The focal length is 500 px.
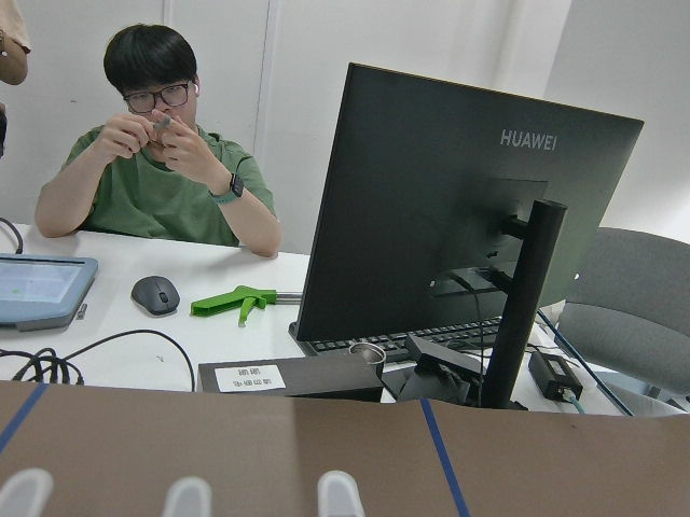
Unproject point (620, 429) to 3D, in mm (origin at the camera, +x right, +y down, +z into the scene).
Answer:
(325, 204, 589)

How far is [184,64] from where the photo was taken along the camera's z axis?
1077mm

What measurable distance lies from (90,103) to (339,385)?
6.594ft

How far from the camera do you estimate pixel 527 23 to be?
6.077ft

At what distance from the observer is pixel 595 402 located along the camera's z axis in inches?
32.19

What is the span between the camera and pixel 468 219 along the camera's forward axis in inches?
24.58

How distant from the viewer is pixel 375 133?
1.663ft

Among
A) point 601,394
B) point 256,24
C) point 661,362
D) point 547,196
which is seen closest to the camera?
point 547,196

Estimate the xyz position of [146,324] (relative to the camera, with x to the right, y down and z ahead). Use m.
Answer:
(-0.329, 0.112, 0.820)

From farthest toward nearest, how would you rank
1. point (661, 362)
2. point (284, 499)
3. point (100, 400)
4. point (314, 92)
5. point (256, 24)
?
point (314, 92)
point (256, 24)
point (661, 362)
point (100, 400)
point (284, 499)

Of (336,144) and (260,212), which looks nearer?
(336,144)

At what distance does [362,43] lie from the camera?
7.255 ft

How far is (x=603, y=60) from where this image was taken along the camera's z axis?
5.550 feet

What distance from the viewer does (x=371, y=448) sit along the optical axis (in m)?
0.490

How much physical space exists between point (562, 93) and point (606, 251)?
0.582 m

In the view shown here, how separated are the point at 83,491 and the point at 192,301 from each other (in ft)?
1.776

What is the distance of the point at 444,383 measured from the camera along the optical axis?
2.376 feet

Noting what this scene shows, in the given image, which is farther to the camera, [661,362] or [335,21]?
[335,21]

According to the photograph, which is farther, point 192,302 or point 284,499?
point 192,302

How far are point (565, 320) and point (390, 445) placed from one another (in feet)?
4.150

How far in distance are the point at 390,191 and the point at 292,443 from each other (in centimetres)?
28.0

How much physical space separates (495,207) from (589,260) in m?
1.062

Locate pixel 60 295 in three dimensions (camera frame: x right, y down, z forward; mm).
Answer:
(-459, 62, 800)
